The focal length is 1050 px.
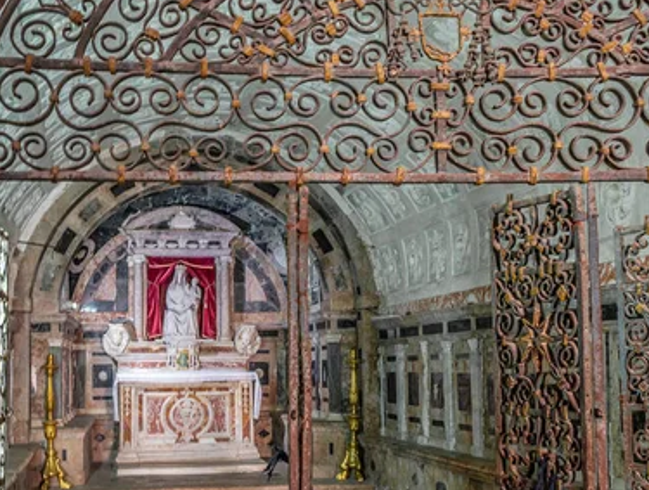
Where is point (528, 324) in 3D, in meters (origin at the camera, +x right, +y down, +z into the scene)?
(1.19, 0.47, 6.14)

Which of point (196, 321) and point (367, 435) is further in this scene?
point (196, 321)

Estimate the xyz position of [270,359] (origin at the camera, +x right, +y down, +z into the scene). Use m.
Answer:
(-0.91, 1.93, 17.76)

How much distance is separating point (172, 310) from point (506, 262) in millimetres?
10976

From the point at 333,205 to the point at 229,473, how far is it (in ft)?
13.6

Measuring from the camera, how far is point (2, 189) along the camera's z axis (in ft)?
36.8

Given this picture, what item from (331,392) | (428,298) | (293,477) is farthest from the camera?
(331,392)

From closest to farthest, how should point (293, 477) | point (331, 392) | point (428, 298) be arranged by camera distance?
1. point (293, 477)
2. point (428, 298)
3. point (331, 392)

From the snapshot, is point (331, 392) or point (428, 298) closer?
point (428, 298)

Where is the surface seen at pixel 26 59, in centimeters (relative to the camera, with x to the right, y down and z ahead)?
(-136, -85, 482)

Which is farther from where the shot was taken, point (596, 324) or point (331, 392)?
point (331, 392)

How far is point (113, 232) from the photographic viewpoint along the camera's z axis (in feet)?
56.5

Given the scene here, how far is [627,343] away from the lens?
6.33m

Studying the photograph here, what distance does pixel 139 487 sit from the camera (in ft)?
44.9

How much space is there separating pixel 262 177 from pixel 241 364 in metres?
12.1

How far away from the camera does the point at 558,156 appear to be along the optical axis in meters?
5.17

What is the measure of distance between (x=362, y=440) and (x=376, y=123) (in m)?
4.83

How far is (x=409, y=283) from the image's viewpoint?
13.0 metres

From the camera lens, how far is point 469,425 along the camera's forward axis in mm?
10972

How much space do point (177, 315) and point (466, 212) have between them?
7.09m

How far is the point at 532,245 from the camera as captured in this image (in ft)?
20.0

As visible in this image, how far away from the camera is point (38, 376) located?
45.6 ft

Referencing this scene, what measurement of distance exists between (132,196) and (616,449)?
946 cm
